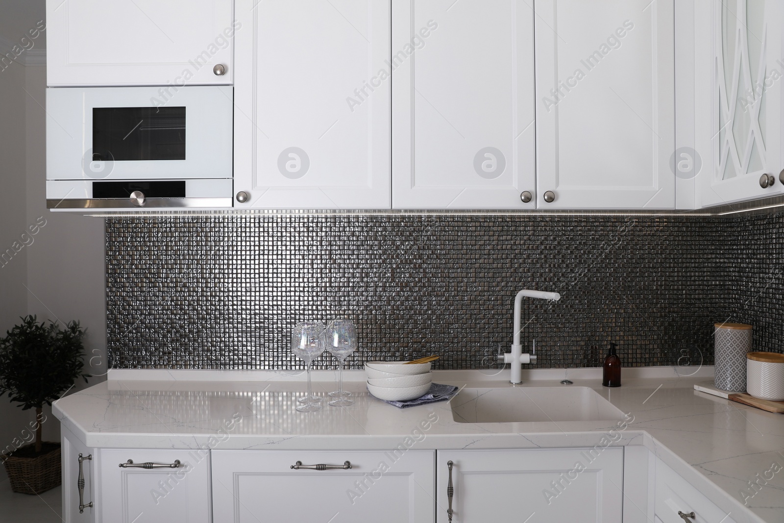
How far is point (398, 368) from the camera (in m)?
1.644
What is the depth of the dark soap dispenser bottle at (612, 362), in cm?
183.6
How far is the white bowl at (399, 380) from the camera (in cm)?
162.4
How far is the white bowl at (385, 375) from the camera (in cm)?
164.5
